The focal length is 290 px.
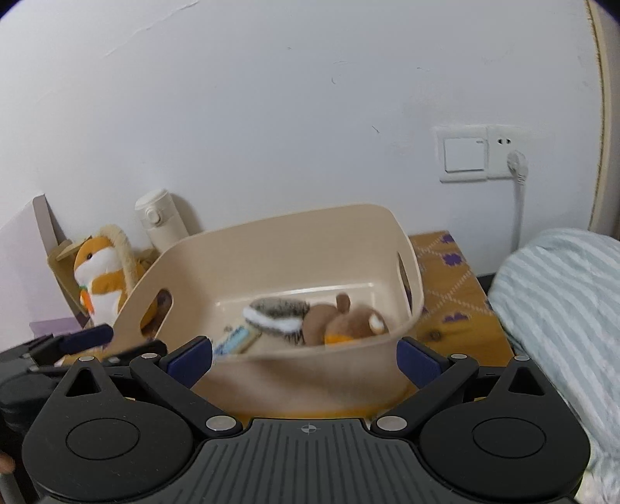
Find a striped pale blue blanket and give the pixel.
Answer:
[562,310]

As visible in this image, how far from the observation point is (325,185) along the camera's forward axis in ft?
1.389

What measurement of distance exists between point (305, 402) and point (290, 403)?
13 mm

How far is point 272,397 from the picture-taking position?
0.737 ft

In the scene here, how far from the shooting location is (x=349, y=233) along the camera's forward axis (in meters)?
0.345

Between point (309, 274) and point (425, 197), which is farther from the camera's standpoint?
point (425, 197)

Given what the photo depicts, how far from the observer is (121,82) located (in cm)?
31.7

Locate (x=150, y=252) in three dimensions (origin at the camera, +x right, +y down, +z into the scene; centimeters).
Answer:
(-29.6, -3.5, 47.9)

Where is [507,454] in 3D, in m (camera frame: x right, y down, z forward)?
(0.040, 0.037, 0.039)

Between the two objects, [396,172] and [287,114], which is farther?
[396,172]

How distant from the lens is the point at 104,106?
1.111ft

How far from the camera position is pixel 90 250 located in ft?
1.177

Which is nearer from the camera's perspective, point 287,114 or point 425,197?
point 287,114

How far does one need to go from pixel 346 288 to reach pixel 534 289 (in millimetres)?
259

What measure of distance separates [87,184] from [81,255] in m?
0.179

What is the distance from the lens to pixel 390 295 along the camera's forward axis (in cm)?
34.9

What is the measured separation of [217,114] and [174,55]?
126mm

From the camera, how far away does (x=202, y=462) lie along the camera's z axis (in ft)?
0.142
